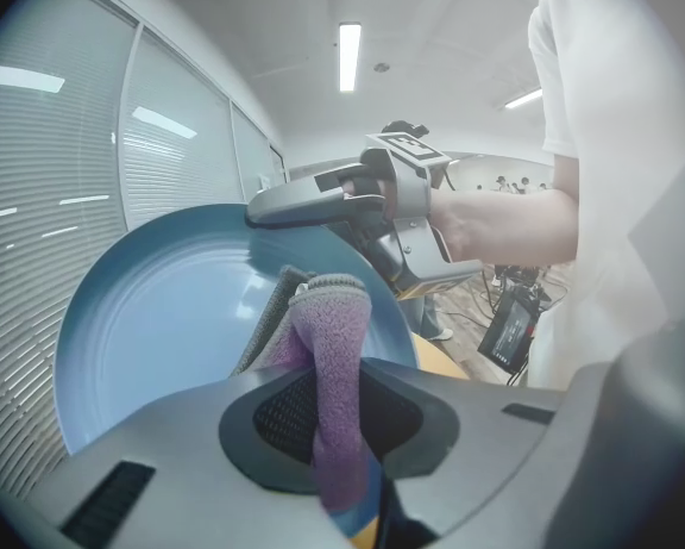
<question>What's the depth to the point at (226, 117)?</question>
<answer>3.4 ft</answer>
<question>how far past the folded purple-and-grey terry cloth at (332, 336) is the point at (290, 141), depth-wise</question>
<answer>9.2 ft</answer>
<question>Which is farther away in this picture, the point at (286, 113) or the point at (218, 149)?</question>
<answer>The point at (286, 113)</answer>
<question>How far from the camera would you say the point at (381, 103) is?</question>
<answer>8.8 ft</answer>
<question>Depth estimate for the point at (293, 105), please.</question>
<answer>8.4 ft</answer>
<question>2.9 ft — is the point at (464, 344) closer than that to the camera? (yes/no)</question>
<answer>No</answer>
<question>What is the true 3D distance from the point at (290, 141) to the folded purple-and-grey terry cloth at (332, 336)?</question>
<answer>13.0 ft</answer>
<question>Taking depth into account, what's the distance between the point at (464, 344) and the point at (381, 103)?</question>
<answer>13.7 ft</answer>
